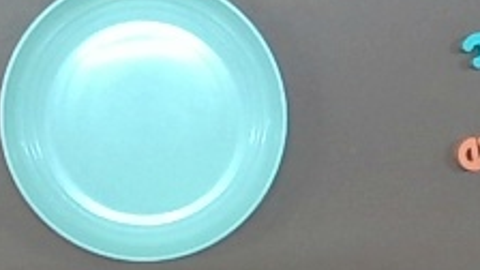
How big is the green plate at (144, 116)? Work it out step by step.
Actual span ≈ 19.9 cm
Edges: (40, 15), (245, 219)
Span in the image = √((245 - 40)² + (219 - 15)²) = 289 px
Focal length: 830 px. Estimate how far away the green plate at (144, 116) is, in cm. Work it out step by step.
Depth = focal length · actual span / span in the image = 830 · 19.9 / 289 = 57.2 cm
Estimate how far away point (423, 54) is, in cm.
60.6
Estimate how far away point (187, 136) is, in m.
0.60
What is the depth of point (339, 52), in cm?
60.2
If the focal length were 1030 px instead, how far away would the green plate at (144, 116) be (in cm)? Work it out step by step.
Depth = focal length · actual span / span in the image = 1030 · 19.9 / 289 = 70.9 cm
